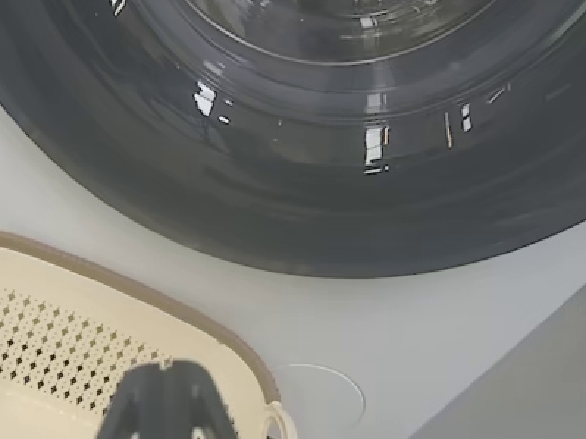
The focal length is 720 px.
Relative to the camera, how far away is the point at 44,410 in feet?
1.78

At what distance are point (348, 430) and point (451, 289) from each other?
171 millimetres

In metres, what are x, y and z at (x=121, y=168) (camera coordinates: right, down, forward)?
(-0.101, -0.030, 0.419)

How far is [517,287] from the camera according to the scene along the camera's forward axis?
0.52 m

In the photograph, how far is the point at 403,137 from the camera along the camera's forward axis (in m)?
0.45

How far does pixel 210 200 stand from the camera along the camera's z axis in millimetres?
430

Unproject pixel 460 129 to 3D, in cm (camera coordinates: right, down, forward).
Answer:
(9.4, -5.0, 43.5)

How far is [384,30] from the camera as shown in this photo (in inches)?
17.31

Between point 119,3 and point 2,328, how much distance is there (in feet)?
0.86

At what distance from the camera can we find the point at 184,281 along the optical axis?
1.709ft

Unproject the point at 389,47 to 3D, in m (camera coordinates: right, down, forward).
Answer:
(0.056, -0.100, 0.443)

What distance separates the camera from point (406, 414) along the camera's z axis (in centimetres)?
60.3

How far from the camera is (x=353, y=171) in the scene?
1.442 feet

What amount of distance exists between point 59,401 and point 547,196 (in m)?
0.38

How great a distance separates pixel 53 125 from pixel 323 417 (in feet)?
1.12

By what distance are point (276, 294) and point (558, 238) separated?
191 millimetres

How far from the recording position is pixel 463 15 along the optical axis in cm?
43.3

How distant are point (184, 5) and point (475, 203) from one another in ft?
0.67
